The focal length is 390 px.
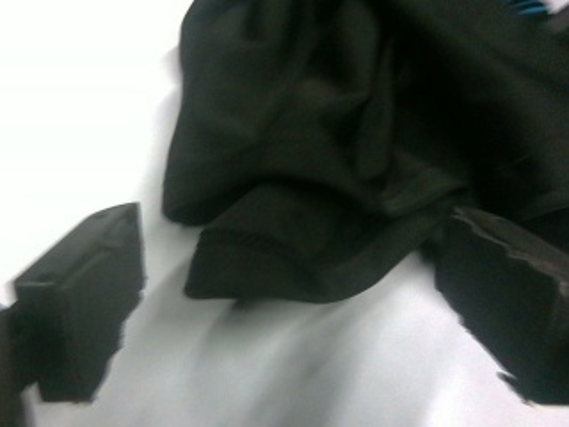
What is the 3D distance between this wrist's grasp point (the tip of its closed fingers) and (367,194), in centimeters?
3.0

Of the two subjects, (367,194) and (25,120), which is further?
(25,120)

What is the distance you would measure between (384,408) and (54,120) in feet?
0.578

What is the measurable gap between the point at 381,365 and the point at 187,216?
0.273ft

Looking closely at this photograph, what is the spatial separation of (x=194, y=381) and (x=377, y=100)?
0.111 meters

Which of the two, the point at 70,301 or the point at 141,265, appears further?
the point at 141,265

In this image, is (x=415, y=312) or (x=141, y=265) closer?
(x=141, y=265)

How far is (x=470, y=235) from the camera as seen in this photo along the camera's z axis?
85mm

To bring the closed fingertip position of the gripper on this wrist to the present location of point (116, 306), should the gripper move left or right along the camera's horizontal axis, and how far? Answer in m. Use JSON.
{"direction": "left", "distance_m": 0.036}

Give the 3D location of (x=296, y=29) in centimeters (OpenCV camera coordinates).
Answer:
(0.4, -7.1, 15.0)

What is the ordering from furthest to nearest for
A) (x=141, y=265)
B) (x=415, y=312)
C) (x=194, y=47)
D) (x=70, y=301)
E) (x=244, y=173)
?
(x=194, y=47), (x=415, y=312), (x=244, y=173), (x=141, y=265), (x=70, y=301)

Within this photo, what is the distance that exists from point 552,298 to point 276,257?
58mm

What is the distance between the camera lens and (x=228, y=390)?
11.6 cm

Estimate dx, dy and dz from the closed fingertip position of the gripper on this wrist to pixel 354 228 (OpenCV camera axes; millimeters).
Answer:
(22, -3, 15)

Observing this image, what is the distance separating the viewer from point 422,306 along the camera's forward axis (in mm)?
138

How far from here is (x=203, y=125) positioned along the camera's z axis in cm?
12.9

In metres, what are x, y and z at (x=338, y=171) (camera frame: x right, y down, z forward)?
(0.016, -0.012, 0.117)

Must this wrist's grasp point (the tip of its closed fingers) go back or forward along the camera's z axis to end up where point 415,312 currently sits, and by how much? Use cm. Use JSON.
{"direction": "forward", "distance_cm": 2.3}

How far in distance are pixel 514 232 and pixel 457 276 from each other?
1.5 cm

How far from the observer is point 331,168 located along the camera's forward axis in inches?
4.57

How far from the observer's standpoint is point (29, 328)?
61mm

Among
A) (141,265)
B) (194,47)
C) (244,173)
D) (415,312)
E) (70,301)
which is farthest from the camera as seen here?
(194,47)

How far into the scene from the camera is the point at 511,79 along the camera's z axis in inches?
4.96

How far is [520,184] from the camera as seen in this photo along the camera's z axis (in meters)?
0.126

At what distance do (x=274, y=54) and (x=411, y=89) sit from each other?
0.052m

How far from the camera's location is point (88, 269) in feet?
0.222

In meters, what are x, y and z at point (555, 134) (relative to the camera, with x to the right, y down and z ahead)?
(0.082, -0.024, 0.122)
